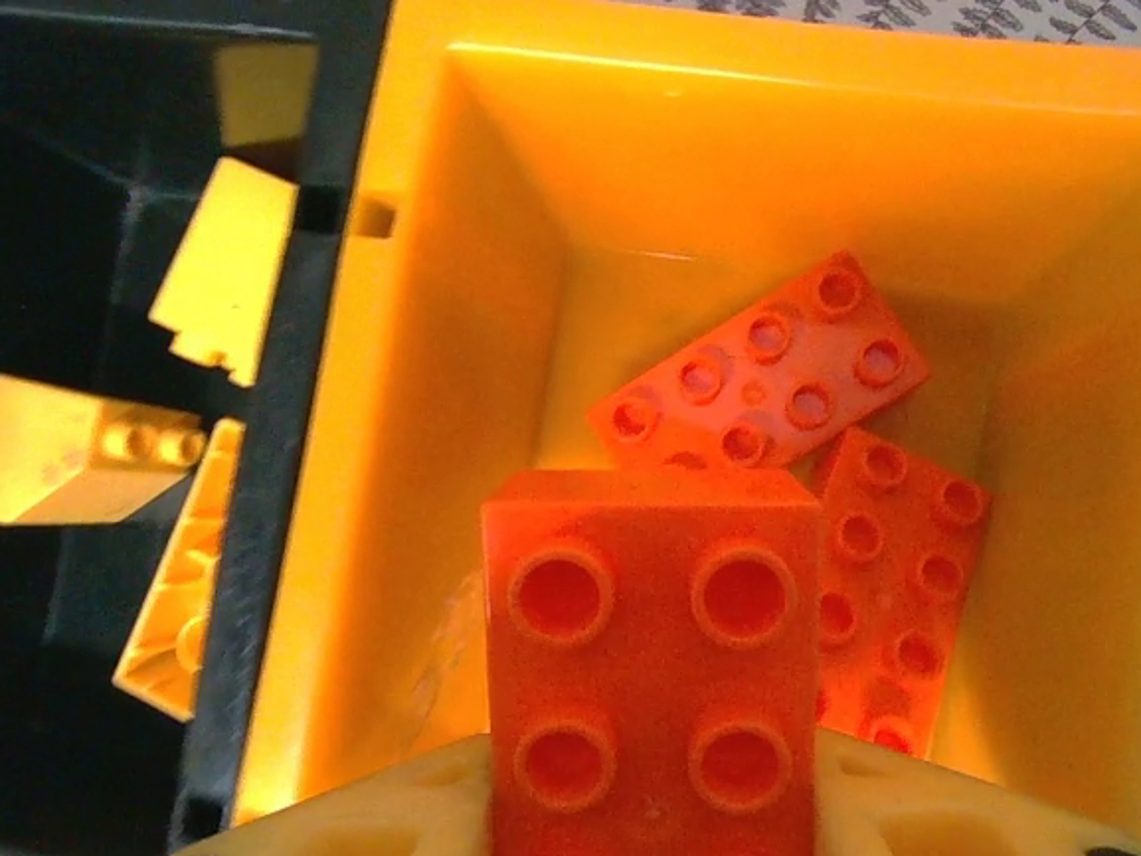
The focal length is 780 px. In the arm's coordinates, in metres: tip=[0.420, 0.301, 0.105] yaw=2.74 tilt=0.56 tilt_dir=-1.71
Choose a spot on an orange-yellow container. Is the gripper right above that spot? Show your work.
Orange-yellow container: pixel (596, 176)
Going straight down, the gripper lands at: (648, 768)
Error right in the picture ≈ -0.012 m
Error up in the picture ≈ 0.093 m
Picture right, in the arm's axes = (cos(yaw), sin(yaw)) = (cos(2.74), sin(2.74)) = (-0.920, 0.391)
Picture up, in the arm's axes = (-sin(yaw), cos(yaw)) = (-0.391, -0.920)
Move = error right × picture right + error up × picture up = -0.012 × (-0.920, 0.391) + 0.093 × (-0.391, -0.920) = (-0.025, -0.090) m
Goal = tip + move = (0.420, 0.301) + (-0.025, -0.090) = (0.395, 0.211) m
Length of the move = √((-0.025)² + (-0.090)²) = 0.093 m
Lined up (within 0.02 m)? 0.093 ≥ 0.02, so no
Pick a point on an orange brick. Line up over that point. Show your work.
Orange brick: pixel (653, 594)
Going straight down, the gripper lands at: (648, 768)
Error right in the picture ≈ 0.005 m
Error up in the picture ≈ 0.022 m
Picture right, in the arm's axes = (cos(yaw), sin(yaw)) = (cos(2.74), sin(2.74)) = (-0.920, 0.391)
Picture up, in the arm's axes = (-sin(yaw), cos(yaw)) = (-0.391, -0.920)
Move = error right × picture right + error up × picture up = 0.005 × (-0.920, 0.391) + 0.022 × (-0.391, -0.920) = (-0.013, -0.018) m
Goal = tip + move = (0.420, 0.301) + (-0.013, -0.018) = (0.407, 0.283) m
Length of the move = √((-0.013)² + (-0.018)²) = 0.022 m
Already lined up (within 0.02 m)? 0.022 ≥ 0.02, so no
